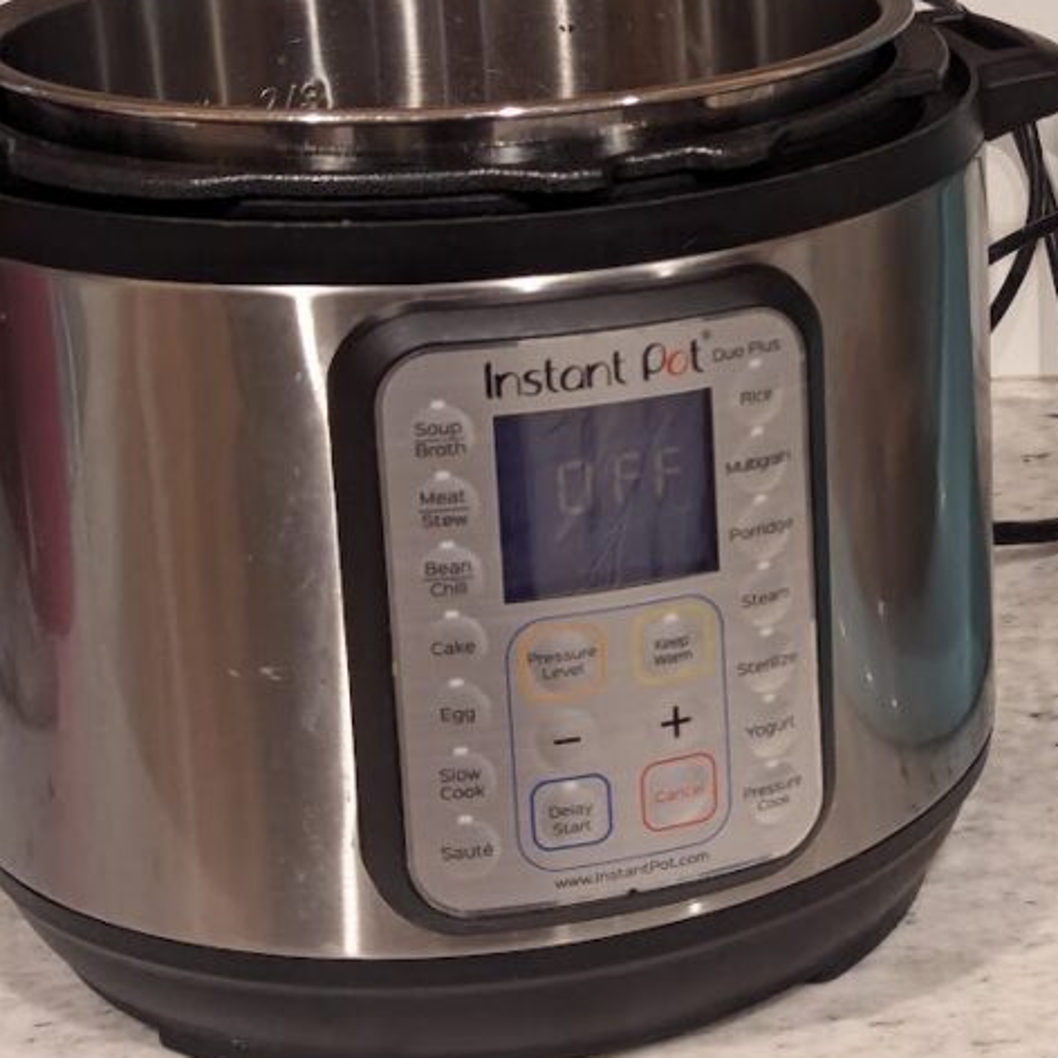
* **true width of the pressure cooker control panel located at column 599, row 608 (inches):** 4.2
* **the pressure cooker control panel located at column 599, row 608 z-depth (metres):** 1.074
